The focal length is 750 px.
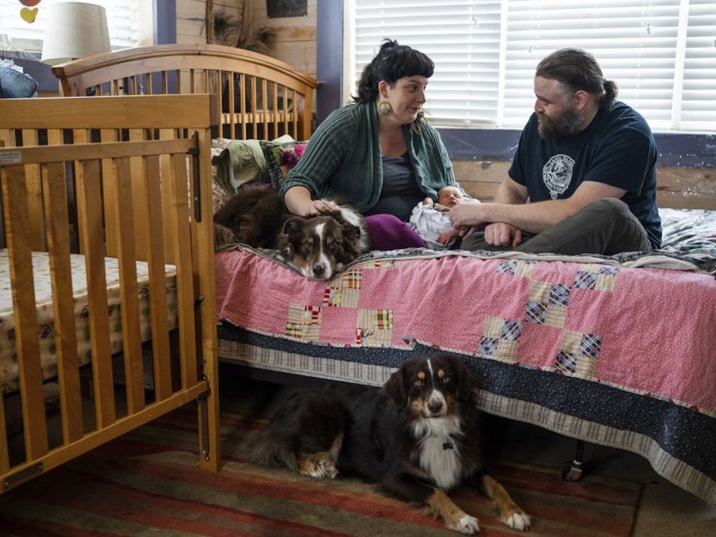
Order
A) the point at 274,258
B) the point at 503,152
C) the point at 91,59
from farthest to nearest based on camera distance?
the point at 503,152 → the point at 91,59 → the point at 274,258

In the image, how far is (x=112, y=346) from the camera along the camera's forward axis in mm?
1859

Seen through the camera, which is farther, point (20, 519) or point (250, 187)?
point (250, 187)

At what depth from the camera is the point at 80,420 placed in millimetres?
1701

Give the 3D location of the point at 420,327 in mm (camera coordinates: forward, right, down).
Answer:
(2064, 172, 162)

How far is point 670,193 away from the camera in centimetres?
353

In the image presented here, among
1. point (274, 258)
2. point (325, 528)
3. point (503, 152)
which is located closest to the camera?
point (325, 528)

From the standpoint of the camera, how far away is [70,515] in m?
1.83

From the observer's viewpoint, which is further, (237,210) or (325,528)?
(237,210)

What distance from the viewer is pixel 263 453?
6.91 ft

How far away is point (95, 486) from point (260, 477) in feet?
1.43

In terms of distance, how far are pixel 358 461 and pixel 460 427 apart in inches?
12.0

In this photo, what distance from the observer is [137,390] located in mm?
1868

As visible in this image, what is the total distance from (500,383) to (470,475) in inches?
9.9

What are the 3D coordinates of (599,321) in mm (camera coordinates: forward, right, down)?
(1885, 605, 133)

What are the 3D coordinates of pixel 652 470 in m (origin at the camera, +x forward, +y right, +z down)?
(2.09, 0.82, 0.56)

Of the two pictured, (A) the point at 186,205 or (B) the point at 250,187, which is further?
(B) the point at 250,187

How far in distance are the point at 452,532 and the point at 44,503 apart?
1.02 m

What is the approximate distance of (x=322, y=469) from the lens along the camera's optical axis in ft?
6.70

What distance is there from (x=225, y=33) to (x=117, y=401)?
2.20 meters

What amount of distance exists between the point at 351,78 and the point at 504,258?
2316 millimetres

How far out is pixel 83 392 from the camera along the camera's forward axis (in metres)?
2.49

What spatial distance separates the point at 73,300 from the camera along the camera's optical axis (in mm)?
1666
